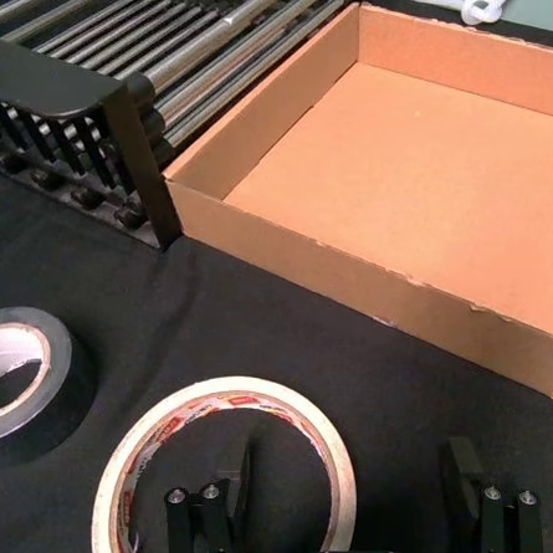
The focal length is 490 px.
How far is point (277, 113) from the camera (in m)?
0.288
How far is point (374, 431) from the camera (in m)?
0.191
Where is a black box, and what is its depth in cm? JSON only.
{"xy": [46, 83], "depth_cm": 18.6}
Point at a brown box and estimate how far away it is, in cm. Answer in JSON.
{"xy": [378, 297], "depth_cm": 20.7}
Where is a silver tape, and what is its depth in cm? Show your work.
Location: (61, 368)
Endpoints: (13, 307), (13, 465)
Span in pixels = 465 - 307 = 158 px
True span ≈ 6.3 cm
Depth = focal length · true span / span in pixels = 490 · 6.3 / 158 = 19.5 cm
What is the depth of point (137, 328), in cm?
22.3
